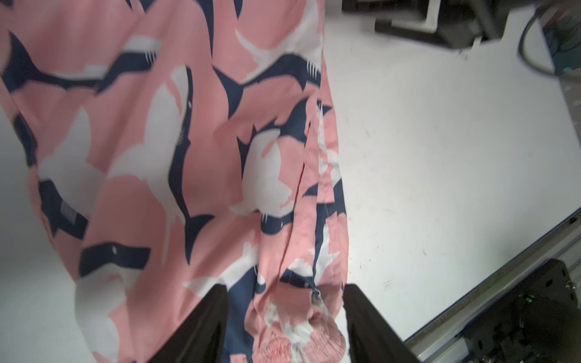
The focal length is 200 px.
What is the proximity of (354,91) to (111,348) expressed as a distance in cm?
30.3

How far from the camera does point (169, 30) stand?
0.563 ft

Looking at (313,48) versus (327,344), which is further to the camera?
(313,48)

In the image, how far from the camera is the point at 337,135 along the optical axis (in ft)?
0.772

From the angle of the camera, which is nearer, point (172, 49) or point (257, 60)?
point (172, 49)

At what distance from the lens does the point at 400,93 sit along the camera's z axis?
26.1 centimetres

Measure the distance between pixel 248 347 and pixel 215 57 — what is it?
0.240m

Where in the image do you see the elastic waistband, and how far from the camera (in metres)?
(295, 342), 0.162 metres

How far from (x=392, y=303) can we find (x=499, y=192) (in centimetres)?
22.2

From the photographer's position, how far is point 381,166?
0.246 metres

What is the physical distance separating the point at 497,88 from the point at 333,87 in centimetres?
27.0

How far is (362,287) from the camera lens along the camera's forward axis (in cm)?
23.0

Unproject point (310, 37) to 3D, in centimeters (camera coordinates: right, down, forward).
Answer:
(2.2, -13.0, 19.9)

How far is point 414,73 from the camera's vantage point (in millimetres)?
268

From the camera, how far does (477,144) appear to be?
0.287 meters

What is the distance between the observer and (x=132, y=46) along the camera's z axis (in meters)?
0.169

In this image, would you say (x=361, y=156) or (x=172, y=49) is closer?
(x=172, y=49)

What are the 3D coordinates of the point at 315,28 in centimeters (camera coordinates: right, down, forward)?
(2.7, -13.9, 20.1)
